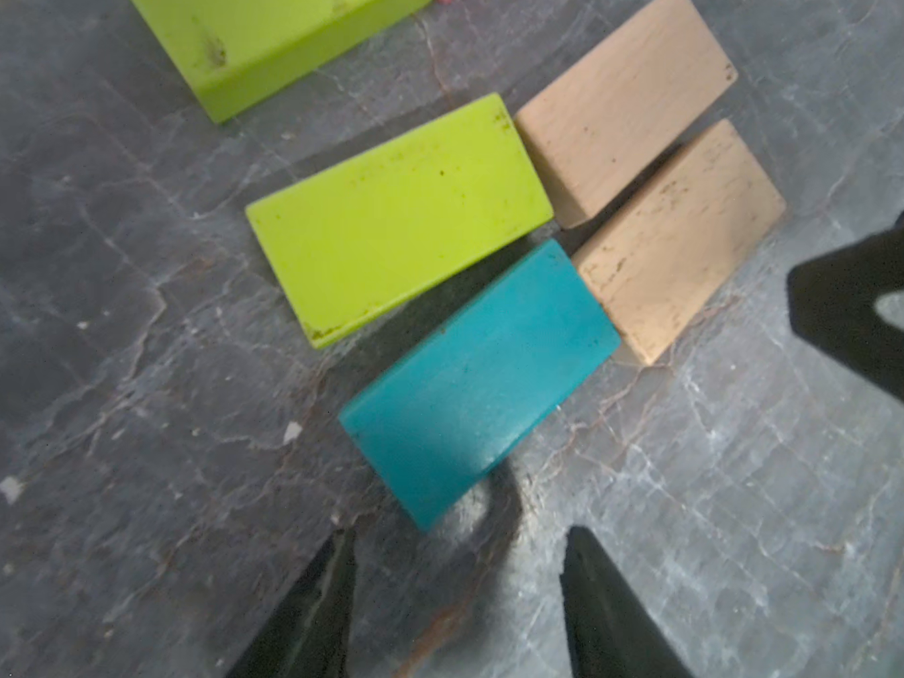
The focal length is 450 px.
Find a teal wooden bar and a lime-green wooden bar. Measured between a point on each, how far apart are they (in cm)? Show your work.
Teal wooden bar: at (480, 381), depth ≈ 9.7 cm
Lime-green wooden bar: at (399, 217), depth ≈ 9.5 cm
Offset in the image plane ≈ 3.7 cm
Depth offset = 9.7 - 9.5 = 0.2 cm
Total distance = √(offset in the image plane² + depth offset²) = √(3.7² + 0.2²) = 3.7 cm
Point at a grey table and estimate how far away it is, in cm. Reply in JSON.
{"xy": [15, 267], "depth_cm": 9.0}
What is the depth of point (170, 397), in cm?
9.5
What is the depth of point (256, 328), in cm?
10.0
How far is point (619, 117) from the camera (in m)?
0.110
